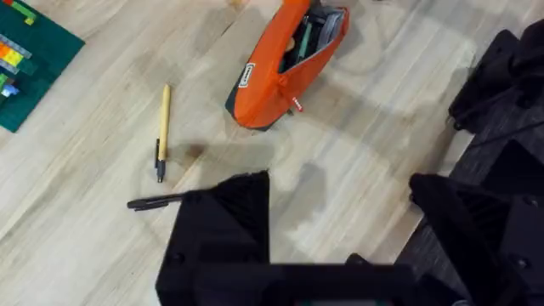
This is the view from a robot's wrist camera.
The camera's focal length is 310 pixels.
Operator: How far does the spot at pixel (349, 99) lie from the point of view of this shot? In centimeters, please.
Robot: 51.8 cm
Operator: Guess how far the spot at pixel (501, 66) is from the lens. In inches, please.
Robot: 20.1 in
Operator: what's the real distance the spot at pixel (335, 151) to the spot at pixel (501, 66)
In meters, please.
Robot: 0.309 m
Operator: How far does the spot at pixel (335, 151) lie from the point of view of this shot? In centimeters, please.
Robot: 50.8 cm
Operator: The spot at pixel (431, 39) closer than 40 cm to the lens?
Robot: No
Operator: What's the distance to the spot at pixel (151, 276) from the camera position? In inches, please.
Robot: 17.6 in
